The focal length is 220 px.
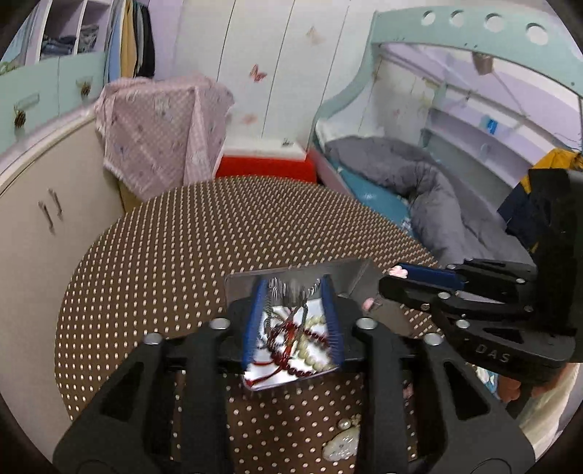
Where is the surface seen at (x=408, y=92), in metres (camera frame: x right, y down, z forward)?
(1.015, -1.166, 1.531)

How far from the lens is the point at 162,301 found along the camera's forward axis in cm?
20.0

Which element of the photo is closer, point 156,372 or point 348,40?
point 156,372

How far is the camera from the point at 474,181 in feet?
4.331

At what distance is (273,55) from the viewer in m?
1.216

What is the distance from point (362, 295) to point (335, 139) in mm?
1469

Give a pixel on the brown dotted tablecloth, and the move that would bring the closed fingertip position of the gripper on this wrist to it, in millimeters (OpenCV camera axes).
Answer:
[182,255], offset (-137, 2, 124)

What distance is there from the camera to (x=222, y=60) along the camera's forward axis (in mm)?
1158

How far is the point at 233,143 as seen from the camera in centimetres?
141.6

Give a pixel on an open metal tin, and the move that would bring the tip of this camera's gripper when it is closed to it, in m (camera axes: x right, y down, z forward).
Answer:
[240, 282], offset (-0.043, 0.012, 0.048)

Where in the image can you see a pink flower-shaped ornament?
[396, 272]

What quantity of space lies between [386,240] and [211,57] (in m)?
1.545

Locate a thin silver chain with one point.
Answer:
(274,288)

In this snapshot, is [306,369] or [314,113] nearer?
[306,369]

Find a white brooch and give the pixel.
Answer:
[342, 441]

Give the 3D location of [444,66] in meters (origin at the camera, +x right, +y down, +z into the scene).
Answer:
(1.113, -1.162, 1.048)

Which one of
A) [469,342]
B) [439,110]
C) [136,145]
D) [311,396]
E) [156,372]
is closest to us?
[156,372]

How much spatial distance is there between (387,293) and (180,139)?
3.071 ft

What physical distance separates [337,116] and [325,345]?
1.728 m

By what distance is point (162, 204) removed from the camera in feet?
1.043

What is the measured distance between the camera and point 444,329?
87 millimetres

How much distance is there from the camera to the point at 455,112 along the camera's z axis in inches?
54.94
